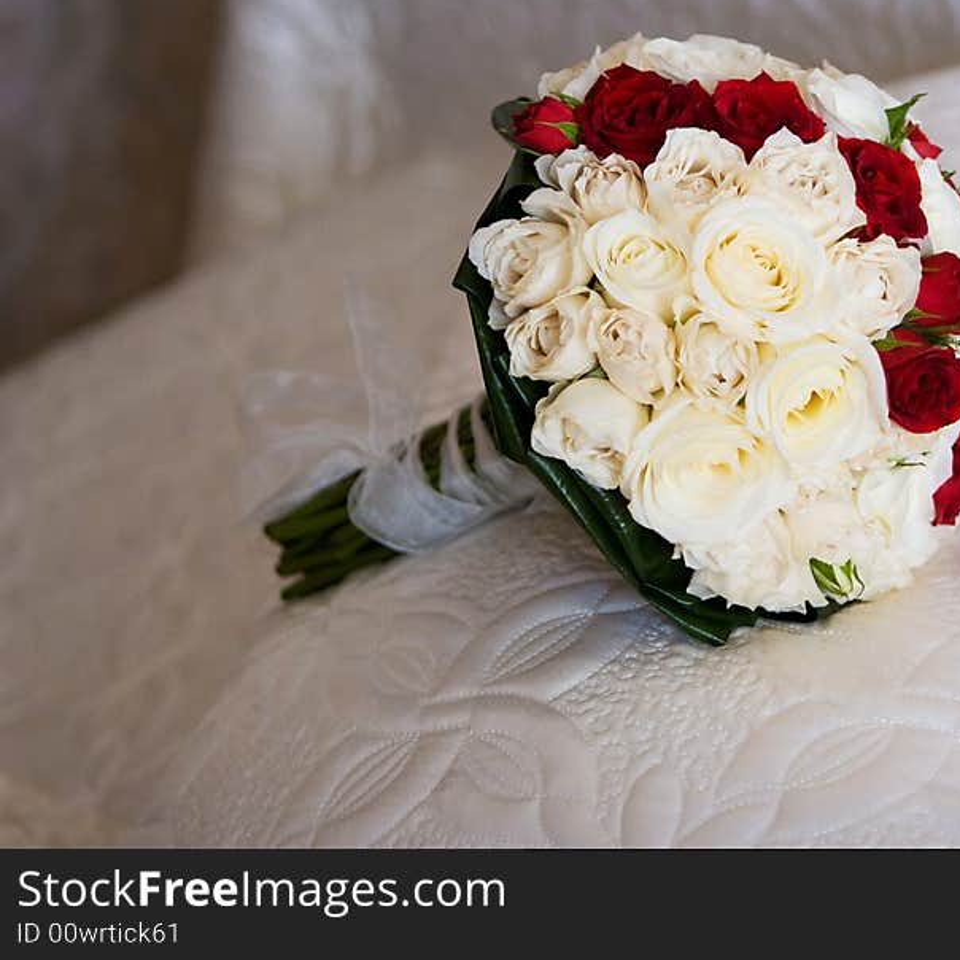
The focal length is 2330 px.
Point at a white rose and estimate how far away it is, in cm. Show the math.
Position in the image: (701, 474)
Endpoints: (627, 463), (790, 488)
Size in the image = √((790 − 627)² + (488 − 463)²) = 165 px
Physical size ≈ 5.8 cm
Distance = focal length × physical size / size in the image = 2330 × 5.8 / 165 = 81.9 cm
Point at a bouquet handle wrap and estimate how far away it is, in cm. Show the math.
Position in the image: (369, 463)
Endpoints: (261, 450), (534, 488)
Size in the image = √((534 − 261)² + (488 − 450)²) = 276 px
Physical size ≈ 11.9 cm
Distance = focal length × physical size / size in the image = 2330 × 11.9 / 276 = 100.5 cm
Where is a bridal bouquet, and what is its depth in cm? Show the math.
Position in the image: (727, 329)
Endpoints: (587, 62), (867, 596)
Size in the image = √((867 − 587)² + (596 − 62)²) = 603 px
Physical size ≈ 21.4 cm
Distance = focal length × physical size / size in the image = 2330 × 21.4 / 603 = 82.7 cm
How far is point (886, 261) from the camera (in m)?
0.822
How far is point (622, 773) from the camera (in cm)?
82.7
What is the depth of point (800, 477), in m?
0.822
